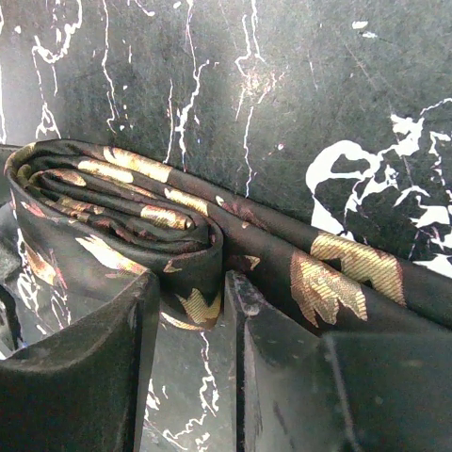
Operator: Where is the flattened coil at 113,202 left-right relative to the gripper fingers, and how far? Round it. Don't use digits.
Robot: Left three centimetres
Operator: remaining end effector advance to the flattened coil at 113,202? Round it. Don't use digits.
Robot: Two centimetres
